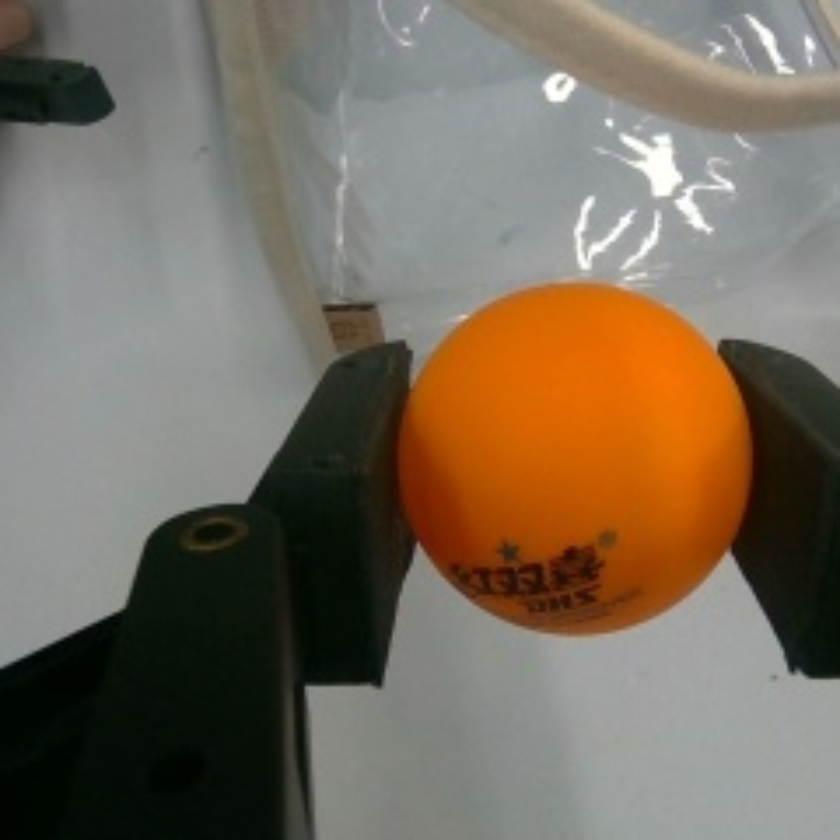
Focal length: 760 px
What's the grasp width for the orange ball?
4.2 cm
Estimate depth: the orange ball.
8.3 cm
